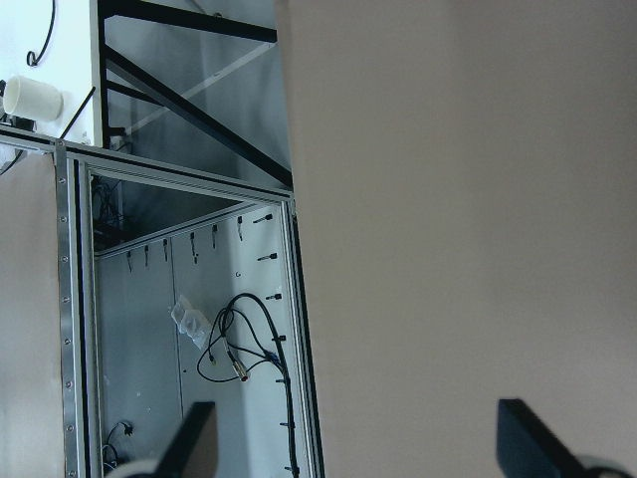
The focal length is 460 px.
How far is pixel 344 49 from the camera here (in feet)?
1.842

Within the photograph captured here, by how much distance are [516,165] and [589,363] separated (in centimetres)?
17.5

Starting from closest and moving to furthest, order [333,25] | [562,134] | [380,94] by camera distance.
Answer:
[562,134], [380,94], [333,25]

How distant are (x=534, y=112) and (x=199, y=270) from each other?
85.5 centimetres

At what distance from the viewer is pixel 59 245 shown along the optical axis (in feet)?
2.237

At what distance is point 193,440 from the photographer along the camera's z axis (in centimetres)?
11.4

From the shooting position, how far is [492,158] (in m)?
0.428

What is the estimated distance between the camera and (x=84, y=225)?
696 mm

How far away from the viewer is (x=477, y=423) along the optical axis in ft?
1.295

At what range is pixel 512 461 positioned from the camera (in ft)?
0.401

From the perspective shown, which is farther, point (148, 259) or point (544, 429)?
point (148, 259)

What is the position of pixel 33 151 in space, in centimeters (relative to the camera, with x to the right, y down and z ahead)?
(-43.9, -13.8, 71.0)

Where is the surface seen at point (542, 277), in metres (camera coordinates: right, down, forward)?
(0.186, 0.030, 0.385)

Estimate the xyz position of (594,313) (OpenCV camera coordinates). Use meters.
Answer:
(0.213, 0.055, 0.357)

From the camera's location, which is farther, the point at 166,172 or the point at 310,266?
the point at 166,172

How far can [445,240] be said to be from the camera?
17.43 inches

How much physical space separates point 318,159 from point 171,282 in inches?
28.55

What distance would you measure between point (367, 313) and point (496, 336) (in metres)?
0.130

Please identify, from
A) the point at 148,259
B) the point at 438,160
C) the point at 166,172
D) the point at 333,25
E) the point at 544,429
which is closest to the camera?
the point at 544,429

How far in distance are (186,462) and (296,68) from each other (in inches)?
22.50

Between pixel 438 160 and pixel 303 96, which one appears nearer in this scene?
pixel 438 160

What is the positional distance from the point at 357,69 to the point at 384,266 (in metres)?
0.239

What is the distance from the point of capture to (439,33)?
0.485m
